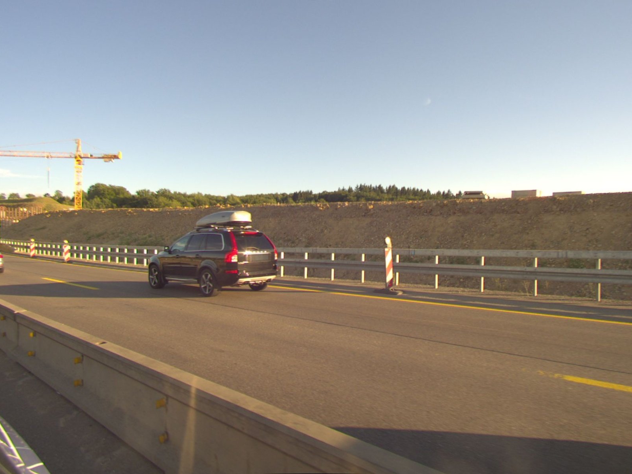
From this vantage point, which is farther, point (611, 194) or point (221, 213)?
point (221, 213)

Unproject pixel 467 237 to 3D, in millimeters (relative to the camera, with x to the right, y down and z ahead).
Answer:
(7005, 33, 18228)

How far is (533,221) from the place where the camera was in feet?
56.7

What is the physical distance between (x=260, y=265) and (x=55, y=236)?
55056 millimetres

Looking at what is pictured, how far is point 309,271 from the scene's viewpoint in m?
9.60

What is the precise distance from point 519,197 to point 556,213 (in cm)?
384

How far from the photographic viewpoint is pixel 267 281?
884 centimetres

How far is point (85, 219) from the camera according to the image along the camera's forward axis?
2187 inches

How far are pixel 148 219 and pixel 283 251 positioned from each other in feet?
127

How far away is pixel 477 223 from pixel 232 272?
1371 centimetres

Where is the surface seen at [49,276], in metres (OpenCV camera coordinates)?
(-12.45, 1.78, 18.40)

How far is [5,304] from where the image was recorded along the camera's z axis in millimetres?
9862

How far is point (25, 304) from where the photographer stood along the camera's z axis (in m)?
9.64

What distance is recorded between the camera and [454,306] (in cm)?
868

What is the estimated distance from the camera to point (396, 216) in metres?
22.7

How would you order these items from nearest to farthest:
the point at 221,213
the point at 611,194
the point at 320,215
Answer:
the point at 611,194
the point at 320,215
the point at 221,213

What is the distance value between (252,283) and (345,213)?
17219 mm

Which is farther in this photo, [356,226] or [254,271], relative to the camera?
[356,226]

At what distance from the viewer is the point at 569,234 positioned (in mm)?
15678

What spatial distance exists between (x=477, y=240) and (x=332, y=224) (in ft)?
31.0

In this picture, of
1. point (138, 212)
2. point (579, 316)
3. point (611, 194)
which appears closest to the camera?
point (579, 316)

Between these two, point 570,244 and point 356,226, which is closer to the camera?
point 570,244

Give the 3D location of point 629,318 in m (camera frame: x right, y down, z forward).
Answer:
(5.62, 1.42, 7.07)
